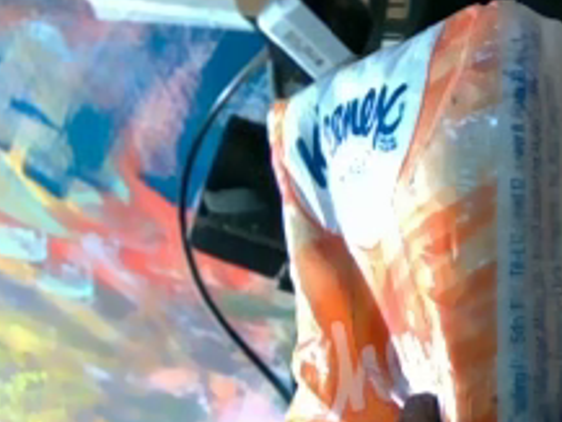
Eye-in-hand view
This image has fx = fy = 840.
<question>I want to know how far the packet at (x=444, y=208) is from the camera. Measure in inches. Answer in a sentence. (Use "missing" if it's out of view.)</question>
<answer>Its depth is about 3.3 inches.</answer>
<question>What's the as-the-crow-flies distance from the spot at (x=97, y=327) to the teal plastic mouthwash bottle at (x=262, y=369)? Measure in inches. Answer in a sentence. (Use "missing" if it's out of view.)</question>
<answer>missing</answer>
